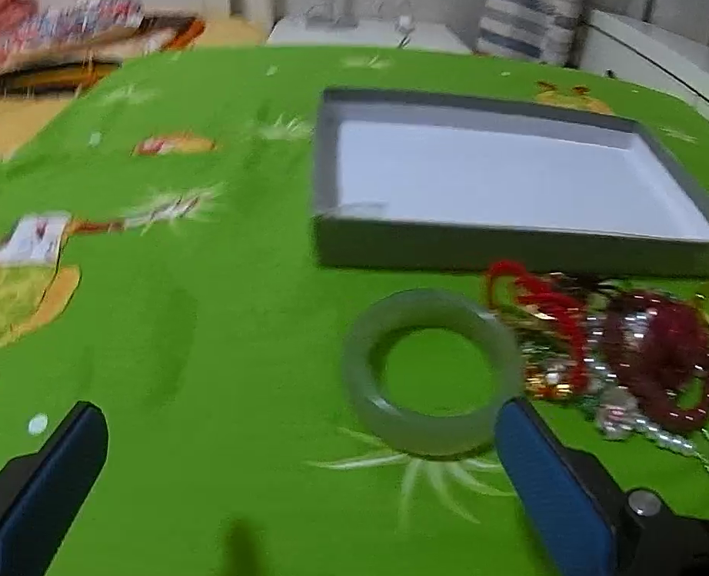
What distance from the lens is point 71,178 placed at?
299mm

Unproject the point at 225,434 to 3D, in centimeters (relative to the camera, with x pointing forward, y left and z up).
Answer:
(17.8, 5.0, -5.9)

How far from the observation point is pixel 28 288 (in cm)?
22.2

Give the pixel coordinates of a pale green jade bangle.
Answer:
(363, 391)

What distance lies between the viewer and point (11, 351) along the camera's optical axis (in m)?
0.192

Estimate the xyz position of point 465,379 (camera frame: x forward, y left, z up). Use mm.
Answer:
(204, -50, -40)

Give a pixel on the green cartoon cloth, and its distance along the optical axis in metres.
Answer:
(167,352), 0.203 metres

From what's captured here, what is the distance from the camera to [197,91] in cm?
41.8

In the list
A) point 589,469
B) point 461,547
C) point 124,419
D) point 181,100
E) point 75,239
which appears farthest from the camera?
point 181,100

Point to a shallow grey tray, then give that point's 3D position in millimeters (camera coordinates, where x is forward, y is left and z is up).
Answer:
[528, 252], at (248, -96, 19)

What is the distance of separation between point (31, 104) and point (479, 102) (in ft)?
3.220

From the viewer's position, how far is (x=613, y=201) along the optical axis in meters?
0.315

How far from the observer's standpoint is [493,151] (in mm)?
349

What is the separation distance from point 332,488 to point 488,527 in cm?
6.1

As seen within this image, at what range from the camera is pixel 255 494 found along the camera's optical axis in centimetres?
16.1

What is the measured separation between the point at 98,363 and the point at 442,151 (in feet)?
0.895

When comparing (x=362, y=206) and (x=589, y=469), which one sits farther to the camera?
(x=362, y=206)

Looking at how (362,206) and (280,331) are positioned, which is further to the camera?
(362,206)

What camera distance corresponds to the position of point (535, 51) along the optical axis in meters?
1.007

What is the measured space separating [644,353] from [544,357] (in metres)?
0.052
